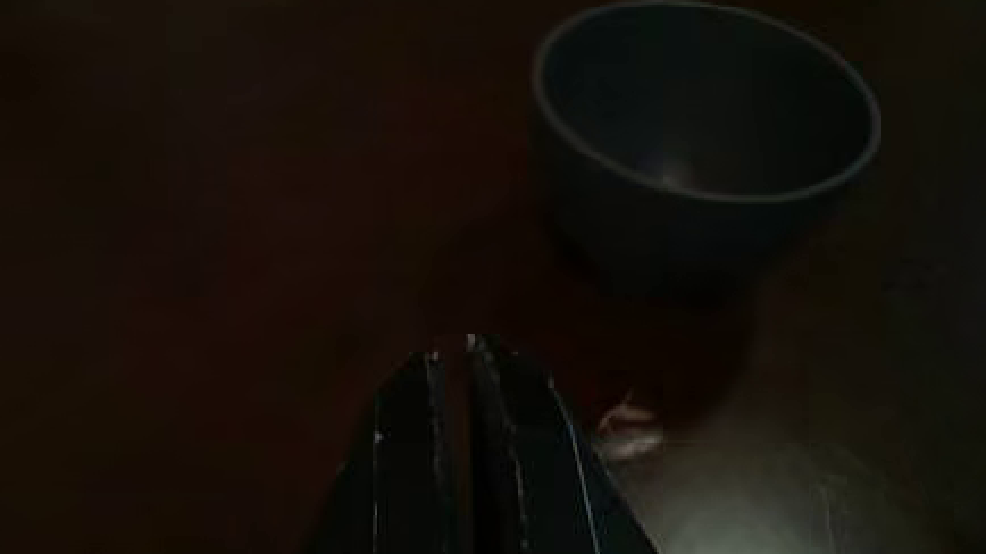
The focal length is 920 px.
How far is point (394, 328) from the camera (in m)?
0.248
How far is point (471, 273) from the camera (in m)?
0.263
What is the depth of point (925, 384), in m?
0.234
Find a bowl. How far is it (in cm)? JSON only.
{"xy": [703, 137], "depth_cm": 27.0}
